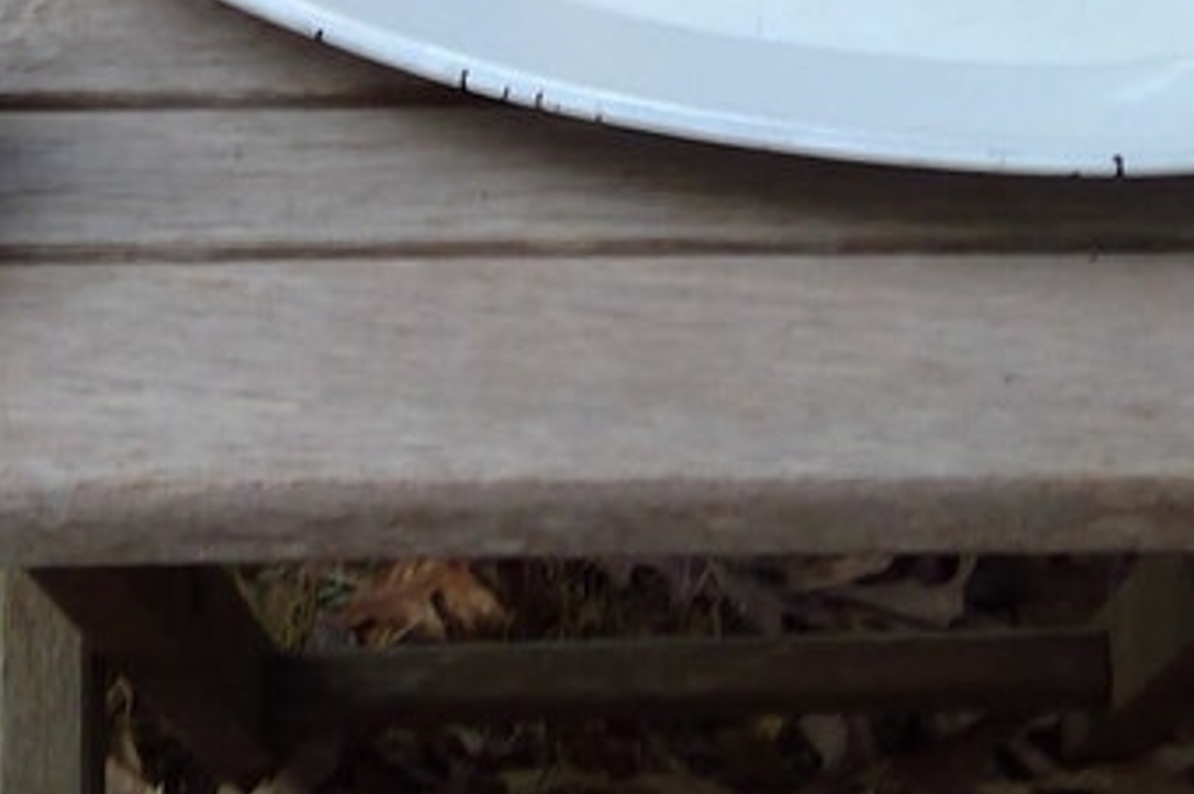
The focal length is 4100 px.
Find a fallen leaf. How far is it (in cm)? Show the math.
Position in the image: (421, 603)
Opposite edges: (341, 606), (498, 599)
Size in the image = sqrt((498 - 341)**2 + (606 - 599)**2) = 157 px
Real size ~ 5.8 cm
Distance from the camera = focal length * real size / size in the image = 4100 * 5.8 / 157 = 151.5 cm
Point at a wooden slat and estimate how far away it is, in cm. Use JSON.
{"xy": [719, 194], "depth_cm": 91.7}
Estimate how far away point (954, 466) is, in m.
0.860
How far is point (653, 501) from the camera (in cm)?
85.6
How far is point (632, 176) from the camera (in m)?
0.920
